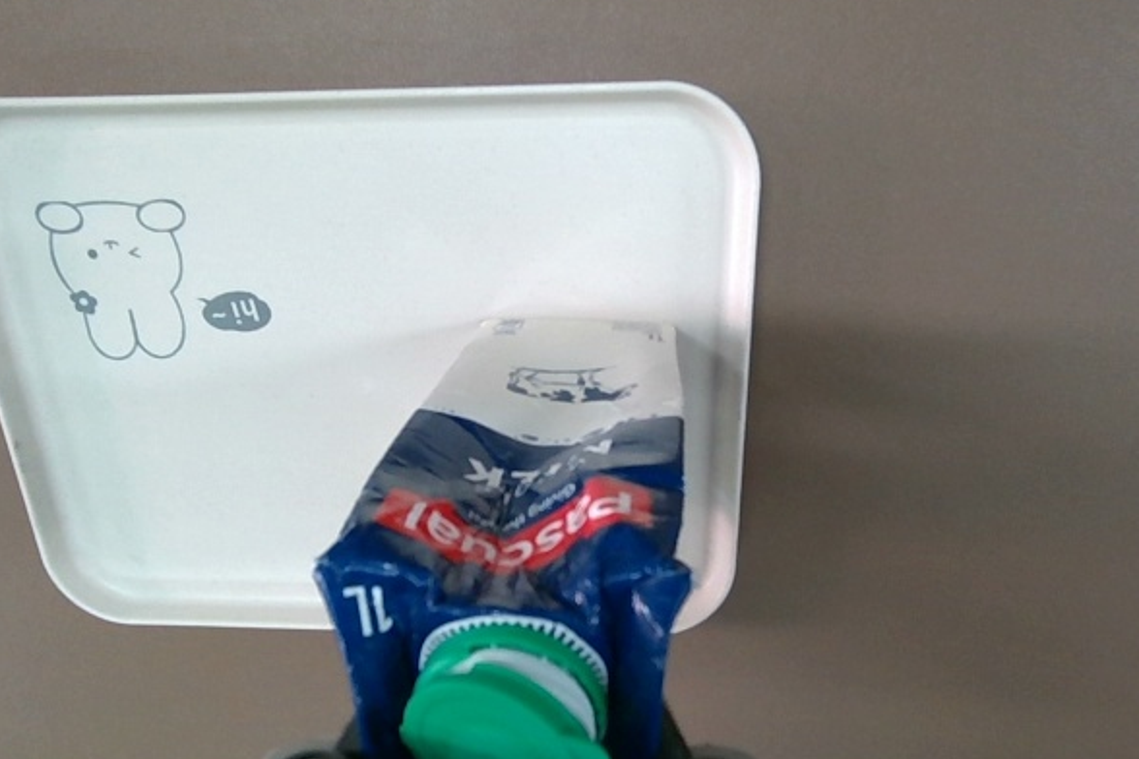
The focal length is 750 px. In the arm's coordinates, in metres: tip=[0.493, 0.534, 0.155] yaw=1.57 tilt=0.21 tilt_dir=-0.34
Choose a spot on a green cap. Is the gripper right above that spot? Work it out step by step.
Green cap: pixel (502, 725)
Where the gripper would land: (524, 711)
Gap right in the picture ≈ 0.003 m
Gap up in the picture ≈ 0.031 m
Picture right, in the arm's axes = (cos(yaw), sin(yaw)) = (cos(1.57), sin(1.57)) = (0.001, 1.000)
Picture up, in the arm's axes = (-sin(yaw), cos(yaw)) = (-1.000, 0.001)
Move = gap right · picture right + gap up · picture up = 0.003 · (0.001, 1.000) + 0.031 · (-1.000, 0.001) = (-0.031, 0.003) m
Target = tip + move = (0.493, 0.534) + (-0.031, 0.003) = (0.462, 0.537) m
Length of the move = √((-0.031)² + 0.003²) = 0.031 m
Lined up (within 0.02 m)? 0.031 ≥ 0.02, so no
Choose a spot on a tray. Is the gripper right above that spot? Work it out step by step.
Tray: pixel (301, 252)
Where the gripper would land: (524, 711)
Gap right in the picture ≈ -0.104 m
Gap up in the picture ≈ 0.088 m
Picture right, in the arm's axes = (cos(yaw), sin(yaw)) = (cos(1.57), sin(1.57)) = (0.001, 1.000)
Picture up, in the arm's axes = (-sin(yaw), cos(yaw)) = (-1.000, 0.001)
Move = gap right · picture right + gap up · picture up = -0.104 · (0.001, 1.000) + 0.088 · (-1.000, 0.001) = (-0.088, -0.104) m
Target = tip + move = (0.493, 0.534) + (-0.088, -0.104) = (0.405, 0.430) m
Length of the move = √((-0.088)² + (-0.104)²) = 0.136 m
Lined up (within 0.02 m)? 0.136 ≥ 0.02, so no
